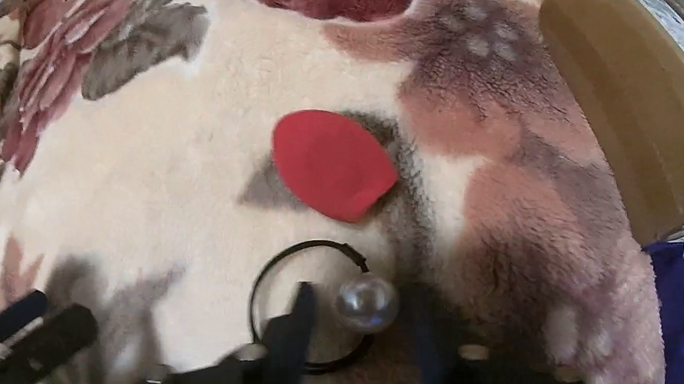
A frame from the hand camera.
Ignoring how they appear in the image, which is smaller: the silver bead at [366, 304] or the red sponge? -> the silver bead
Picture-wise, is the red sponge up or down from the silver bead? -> up
